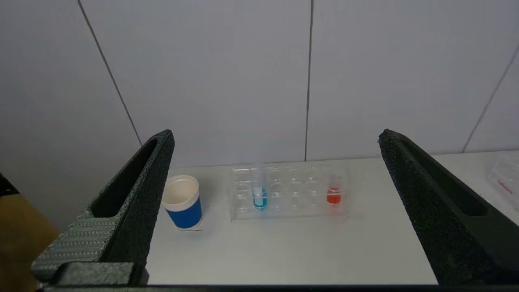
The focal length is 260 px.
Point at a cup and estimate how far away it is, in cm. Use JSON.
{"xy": [181, 198], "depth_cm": 48.9}
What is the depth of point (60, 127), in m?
0.64
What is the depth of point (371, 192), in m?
0.57
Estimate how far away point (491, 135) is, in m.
0.61
